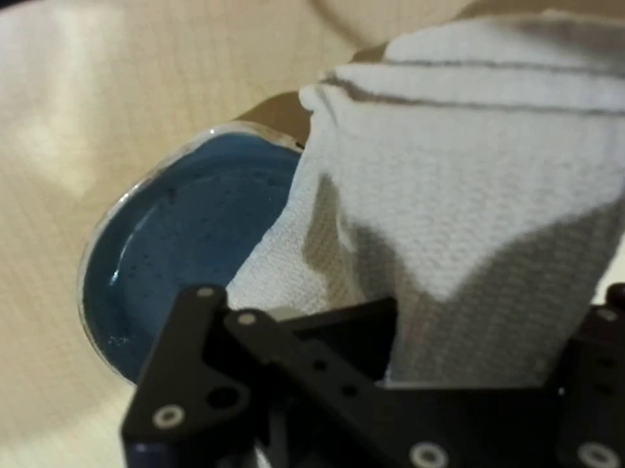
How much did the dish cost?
The photo can't tell me that.
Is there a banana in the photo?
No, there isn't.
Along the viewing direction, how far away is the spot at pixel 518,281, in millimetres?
119 millimetres
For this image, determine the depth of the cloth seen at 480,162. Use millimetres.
124 millimetres
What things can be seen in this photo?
A white textured cloth, a blue dish with a pale rim, a light wooden surface and a black gripper are in view.
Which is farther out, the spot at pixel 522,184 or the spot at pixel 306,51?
the spot at pixel 306,51
